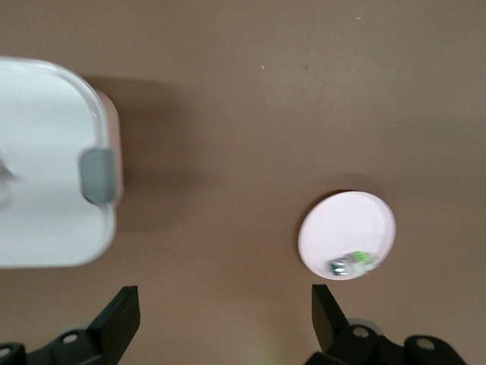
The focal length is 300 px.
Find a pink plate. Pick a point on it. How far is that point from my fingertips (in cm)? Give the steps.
Where the fingertips would meet: pixel (225, 290), depth ≈ 16.4 cm
Pink plate: pixel (347, 235), depth ≈ 56.8 cm
Forward = object depth - fingertip depth = 56.8 - 16.4 = 40.4 cm
Right of the fingertips ≈ 21.0 cm
Down from the fingertips ≈ 4.0 cm
Distance = √(forward² + right² + down²) = √(40.4² + 21.0² + 4.0²) = 45.7 cm
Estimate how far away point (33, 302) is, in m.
0.547
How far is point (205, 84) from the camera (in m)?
0.465
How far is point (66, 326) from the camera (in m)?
0.569
